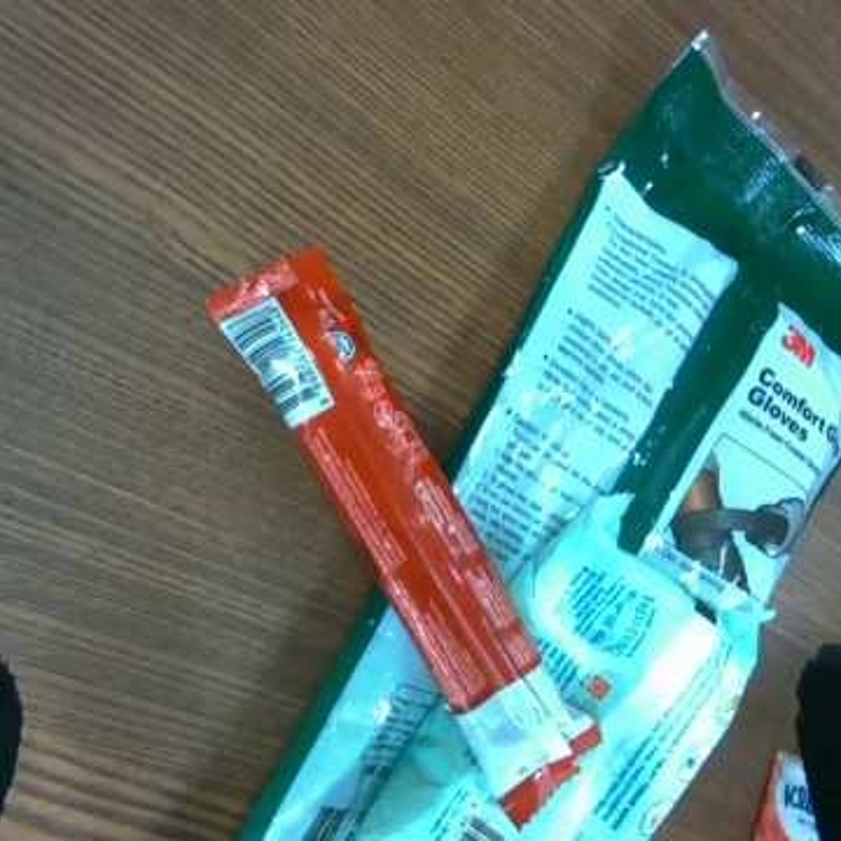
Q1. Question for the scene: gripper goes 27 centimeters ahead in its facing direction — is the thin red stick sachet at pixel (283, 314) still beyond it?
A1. no

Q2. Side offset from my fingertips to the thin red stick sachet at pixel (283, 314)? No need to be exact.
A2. 3 centimeters to the left

